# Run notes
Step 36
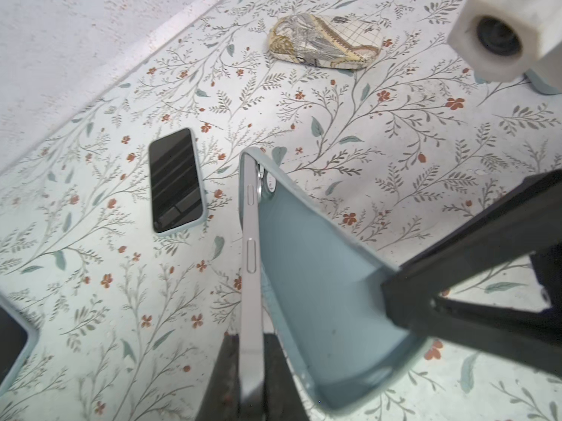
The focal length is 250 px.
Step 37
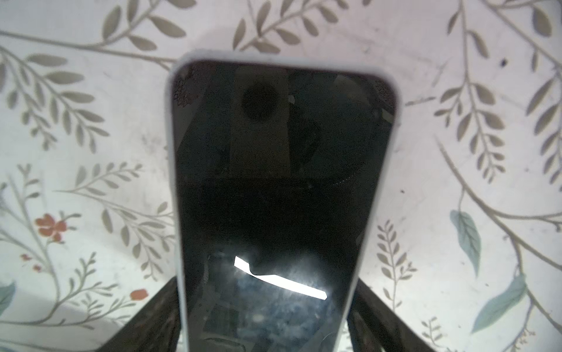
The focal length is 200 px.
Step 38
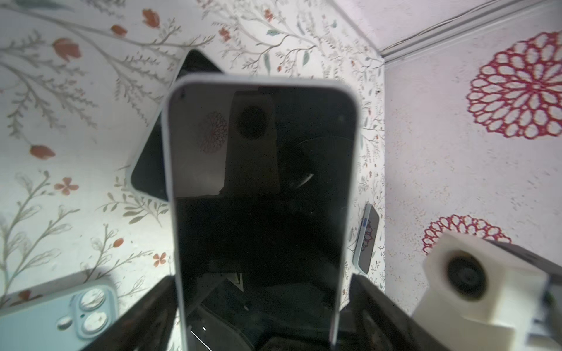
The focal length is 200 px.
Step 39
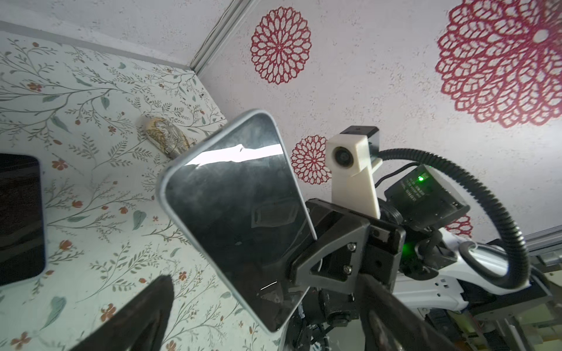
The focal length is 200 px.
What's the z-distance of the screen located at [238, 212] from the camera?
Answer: 10.6cm.
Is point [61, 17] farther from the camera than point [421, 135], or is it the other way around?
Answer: Point [421, 135].
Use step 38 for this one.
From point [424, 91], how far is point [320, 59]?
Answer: 41.3cm.
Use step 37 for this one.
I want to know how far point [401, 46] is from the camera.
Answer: 6.2cm.
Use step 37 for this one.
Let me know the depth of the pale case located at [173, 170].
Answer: 7.5cm.
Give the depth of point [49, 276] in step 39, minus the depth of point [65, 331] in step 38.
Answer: 7.6cm.
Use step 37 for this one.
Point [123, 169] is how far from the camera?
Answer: 7.6cm.
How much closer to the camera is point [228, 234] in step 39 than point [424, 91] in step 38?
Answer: 46.0cm.
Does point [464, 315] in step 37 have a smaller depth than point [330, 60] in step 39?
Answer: Yes.
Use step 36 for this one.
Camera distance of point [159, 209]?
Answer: 30.8cm.
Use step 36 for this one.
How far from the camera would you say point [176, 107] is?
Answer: 38.9cm.
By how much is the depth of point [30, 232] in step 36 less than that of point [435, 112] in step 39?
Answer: 20.6cm.
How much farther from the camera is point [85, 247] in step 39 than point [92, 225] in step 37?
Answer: 16.6cm.
